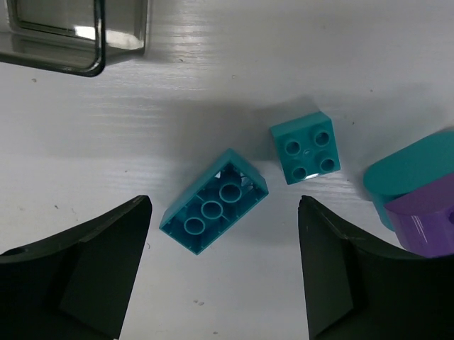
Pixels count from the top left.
If a strip of tape covers one side edge of the picture far enough to hide the square teal brick at [305, 147] but not the oblong teal brick at [211, 212], which edge is it on: right or left?
Right
To close up the packing gap between the gripper and the square teal brick at [305, 147], which direction should the square teal brick at [305, 147] be pushed, as seen from the camera, right or left?
Left
Should a planner that only sees the right half of the picture be able to grasp the dark grey container at [78, 32]?
No
